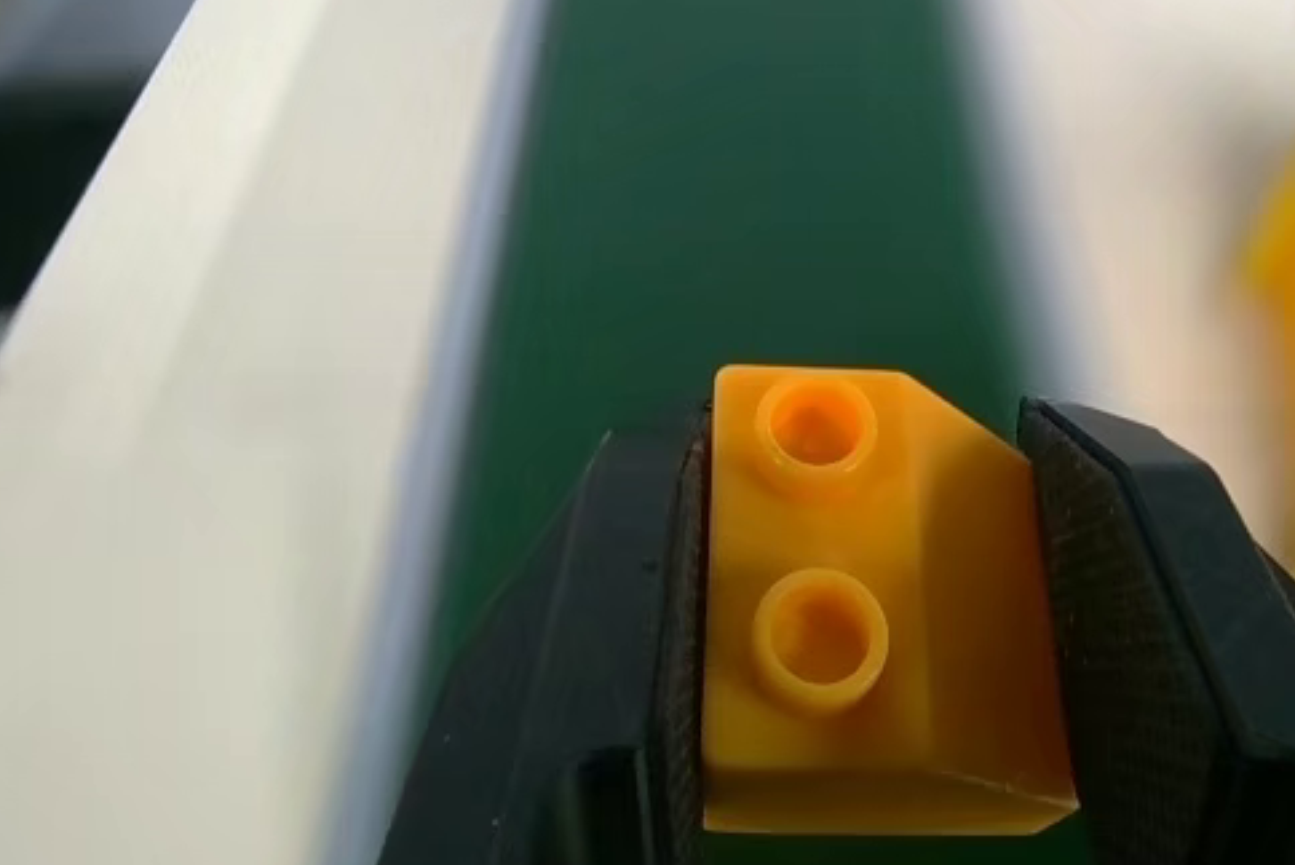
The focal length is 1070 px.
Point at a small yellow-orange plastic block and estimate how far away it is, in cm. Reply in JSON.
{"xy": [878, 627], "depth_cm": 8.1}
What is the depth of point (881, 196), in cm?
17.5
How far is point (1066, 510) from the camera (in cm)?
8.6
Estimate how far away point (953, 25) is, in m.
0.21
